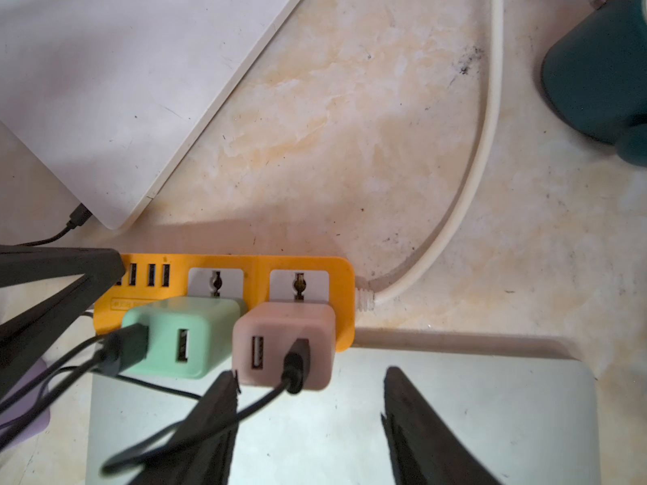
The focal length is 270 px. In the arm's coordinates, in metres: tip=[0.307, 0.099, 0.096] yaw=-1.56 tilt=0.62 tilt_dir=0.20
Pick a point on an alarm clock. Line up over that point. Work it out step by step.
Alarm clock: at (618, 68)
Spot straight below the gripper: (311, 384)
Error right in the picture ≈ 0.148 m
Error up in the picture ≈ 0.134 m
Picture right, in the arm's axes = (cos(yaw), sin(yaw)) = (cos(-1.56), sin(-1.56)) = (0.011, -1.000)
Picture up, in the arm's axes = (-sin(yaw), cos(yaw)) = (1.000, 0.011)
Move = error right * picture right + error up * picture up = 0.148 * (0.011, -1.000) + 0.134 * (1.000, 0.011) = (0.136, -0.147) m
New position = tip + move = (0.307, 0.099) + (0.136, -0.147) = (0.443, -0.048) m
Length of the move = sqrt(0.136^2 + (-0.147)^2) = 0.200 m
Already lined up (within 0.02 m)? 0.200 >= 0.02, so no
